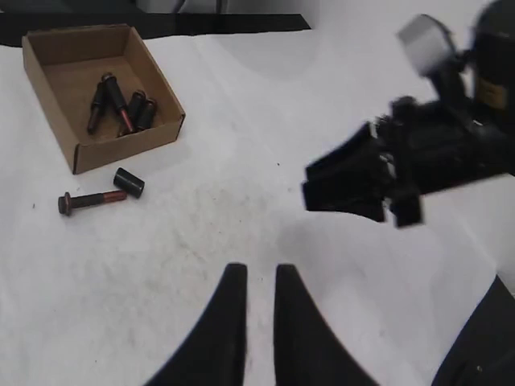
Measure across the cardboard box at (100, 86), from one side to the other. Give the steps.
Physical span ≈ 14.7 cm
Edge pixels: (44, 112), (155, 62)
Span in the image = √((155 - 44)² + (112 - 62)²) = 122 px
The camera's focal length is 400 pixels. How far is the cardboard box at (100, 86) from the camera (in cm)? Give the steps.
Distance from the camera = focal length × physical span / span in the image = 400 × 14.7 / 122 = 48.2 cm
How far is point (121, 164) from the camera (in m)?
0.443
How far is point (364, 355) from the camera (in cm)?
42.4
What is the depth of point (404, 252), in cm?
54.8
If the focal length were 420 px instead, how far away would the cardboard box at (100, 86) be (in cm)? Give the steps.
Distance from the camera = focal length × physical span / span in the image = 420 × 14.7 / 122 = 50.6 cm
